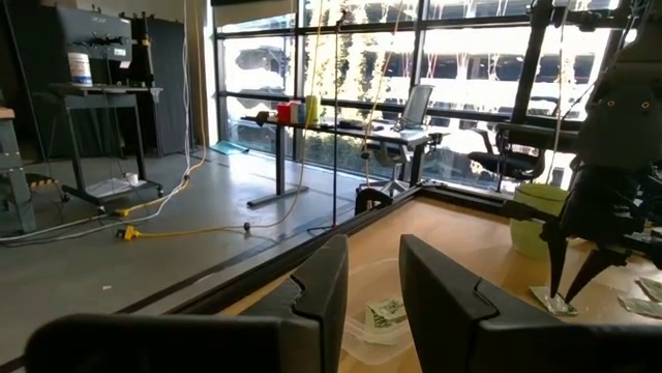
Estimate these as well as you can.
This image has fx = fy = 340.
<question>Does the camera see the packet at pixel x=554, y=303 from a shorter distance than point x=219, y=69?
1. No
2. Yes</question>
<answer>2.</answer>
<question>Does the bin at pixel x=388, y=316 lie farther from the camera than point x=180, y=321?
1. Yes
2. No</question>
<answer>1.</answer>
<question>What is the depth value of point x=310, y=226?
1. 5.4 feet
2. 8.3 feet</question>
<answer>2.</answer>
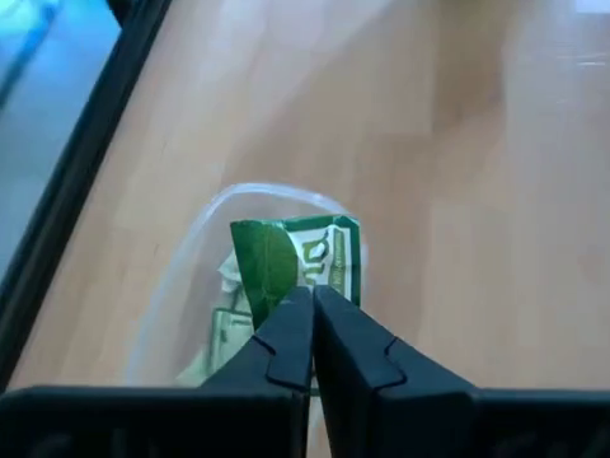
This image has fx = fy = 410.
<question>Does the camera see point x=436, y=112 from a shorter distance than point x=447, y=235?
1. No
2. Yes</question>
<answer>1.</answer>
<question>Does the bin at pixel x=198, y=286 lie farther from the camera than point x=487, y=73?
1. No
2. Yes</question>
<answer>1.</answer>
<question>What is the depth value of point x=233, y=46?
1. 2.3 feet
2. 1.2 feet</question>
<answer>2.</answer>
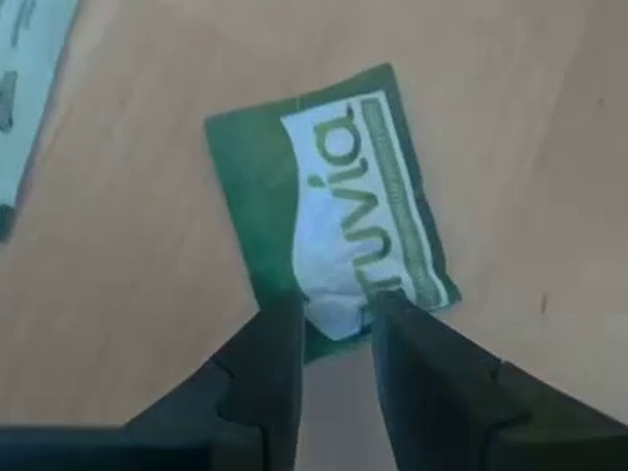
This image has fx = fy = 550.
<question>What is the depth value of point x=139, y=292?
1. 0.3 feet
2. 0.2 feet</question>
<answer>1.</answer>
